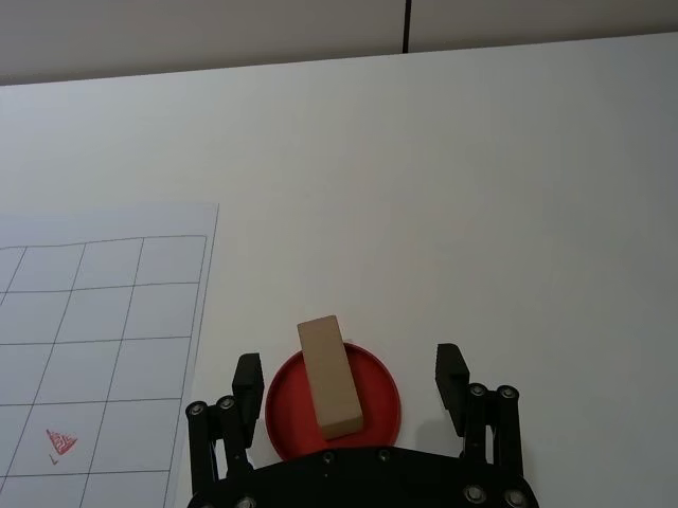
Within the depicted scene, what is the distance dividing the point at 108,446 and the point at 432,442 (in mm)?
164

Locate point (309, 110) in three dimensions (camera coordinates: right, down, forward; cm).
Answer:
(-2.0, -11.1, 32.0)

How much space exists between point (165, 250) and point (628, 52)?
1.251 feet

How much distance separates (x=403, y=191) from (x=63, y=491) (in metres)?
0.251

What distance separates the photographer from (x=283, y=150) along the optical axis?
0.302 m

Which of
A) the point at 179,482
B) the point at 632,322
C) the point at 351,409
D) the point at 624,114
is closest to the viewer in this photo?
the point at 351,409

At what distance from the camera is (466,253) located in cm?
25.9

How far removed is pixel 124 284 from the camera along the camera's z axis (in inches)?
10.09

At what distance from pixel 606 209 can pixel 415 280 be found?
13.7 centimetres

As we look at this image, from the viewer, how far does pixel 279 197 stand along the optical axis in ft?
0.930

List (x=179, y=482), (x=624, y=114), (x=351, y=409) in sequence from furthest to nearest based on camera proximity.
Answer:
(x=624, y=114), (x=179, y=482), (x=351, y=409)

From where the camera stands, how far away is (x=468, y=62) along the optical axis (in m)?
0.334

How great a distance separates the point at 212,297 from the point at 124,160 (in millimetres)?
138

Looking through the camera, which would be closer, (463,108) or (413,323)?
(413,323)

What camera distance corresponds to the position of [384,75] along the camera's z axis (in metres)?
0.334

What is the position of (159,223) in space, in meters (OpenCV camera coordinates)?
(-0.118, -0.021, 0.278)

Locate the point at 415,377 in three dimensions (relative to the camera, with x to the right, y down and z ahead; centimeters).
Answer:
(4.3, 6.6, 22.4)

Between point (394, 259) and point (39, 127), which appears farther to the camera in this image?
point (39, 127)

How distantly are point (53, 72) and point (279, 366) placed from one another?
1.091ft

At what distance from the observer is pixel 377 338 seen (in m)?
0.235

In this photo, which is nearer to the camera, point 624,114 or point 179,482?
point 179,482

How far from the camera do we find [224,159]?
11.88 inches

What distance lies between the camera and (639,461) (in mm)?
199
